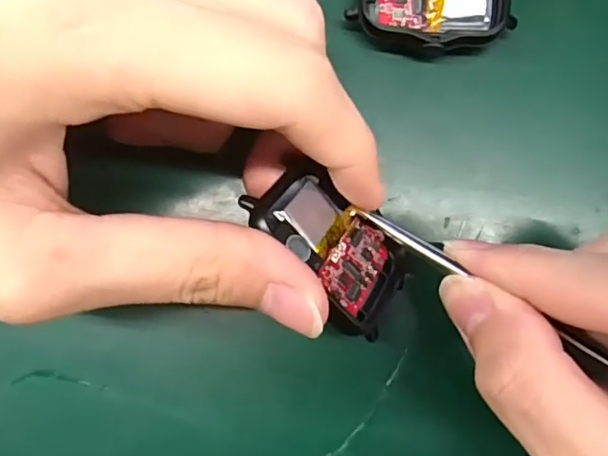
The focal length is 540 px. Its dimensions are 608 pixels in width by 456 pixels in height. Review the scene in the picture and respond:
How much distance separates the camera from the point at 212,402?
0.521 ft

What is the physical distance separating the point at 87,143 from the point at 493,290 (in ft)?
0.361

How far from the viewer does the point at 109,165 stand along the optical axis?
0.152 meters

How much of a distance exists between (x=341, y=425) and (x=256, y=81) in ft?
0.338

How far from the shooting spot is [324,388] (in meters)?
0.162

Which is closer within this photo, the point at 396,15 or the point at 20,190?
the point at 20,190

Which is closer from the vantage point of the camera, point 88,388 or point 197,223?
point 197,223

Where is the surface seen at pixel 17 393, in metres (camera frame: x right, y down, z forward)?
(-0.083, 0.048, 0.161)

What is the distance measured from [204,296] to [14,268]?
38 millimetres

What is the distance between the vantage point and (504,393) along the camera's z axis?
0.117 m

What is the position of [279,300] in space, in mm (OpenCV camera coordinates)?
(-5, 17, 124)

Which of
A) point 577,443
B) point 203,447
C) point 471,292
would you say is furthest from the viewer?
point 203,447

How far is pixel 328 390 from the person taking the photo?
161mm

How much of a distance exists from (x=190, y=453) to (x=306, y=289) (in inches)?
2.75

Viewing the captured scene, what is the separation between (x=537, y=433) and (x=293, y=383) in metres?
0.072

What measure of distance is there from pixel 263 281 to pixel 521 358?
6.0 centimetres

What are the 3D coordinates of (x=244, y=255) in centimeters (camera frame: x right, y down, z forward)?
(-1.3, 0.6, 12.1)

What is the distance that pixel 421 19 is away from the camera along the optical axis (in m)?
0.156

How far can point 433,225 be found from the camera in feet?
0.531

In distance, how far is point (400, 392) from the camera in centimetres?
15.8

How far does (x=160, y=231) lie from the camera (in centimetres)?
12.0

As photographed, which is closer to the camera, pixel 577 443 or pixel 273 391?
pixel 577 443

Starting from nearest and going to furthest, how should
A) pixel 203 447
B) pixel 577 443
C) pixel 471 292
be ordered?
1. pixel 577 443
2. pixel 471 292
3. pixel 203 447
